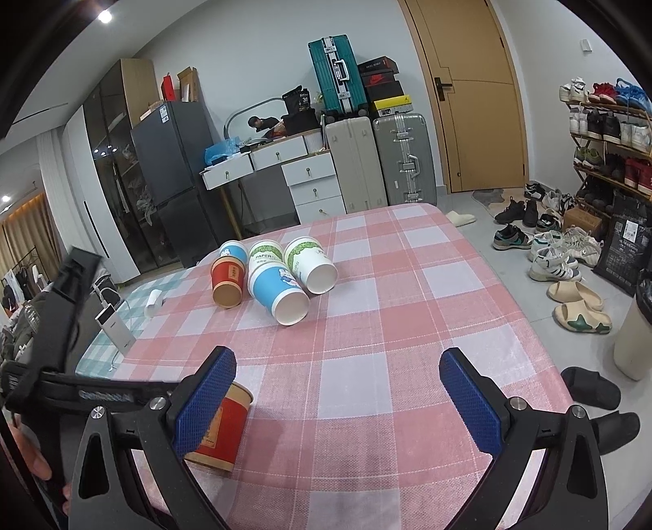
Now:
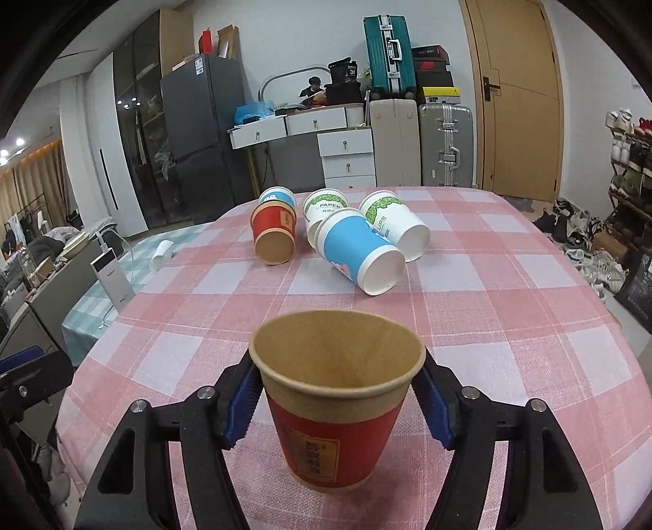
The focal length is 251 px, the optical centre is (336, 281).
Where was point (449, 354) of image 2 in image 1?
[331, 365]
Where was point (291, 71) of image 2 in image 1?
[250, 105]
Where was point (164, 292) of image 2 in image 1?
[155, 336]
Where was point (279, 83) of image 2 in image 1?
[242, 118]
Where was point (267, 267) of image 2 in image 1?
[225, 310]
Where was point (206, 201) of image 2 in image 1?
[190, 242]
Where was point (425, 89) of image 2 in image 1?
[376, 102]
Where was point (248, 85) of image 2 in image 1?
[213, 124]
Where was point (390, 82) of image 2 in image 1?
[342, 103]
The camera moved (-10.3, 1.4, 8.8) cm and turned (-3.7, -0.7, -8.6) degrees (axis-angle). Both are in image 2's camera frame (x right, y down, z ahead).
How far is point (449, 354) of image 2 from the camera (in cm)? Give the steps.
Same point in image 1: (331, 365)
Lens distortion: too large to triangulate
Depth by eye: about 18.0 cm
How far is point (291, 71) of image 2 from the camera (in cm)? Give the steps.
Same point in image 1: (250, 105)
Lens distortion: too large to triangulate
Depth by eye: about 146.9 cm
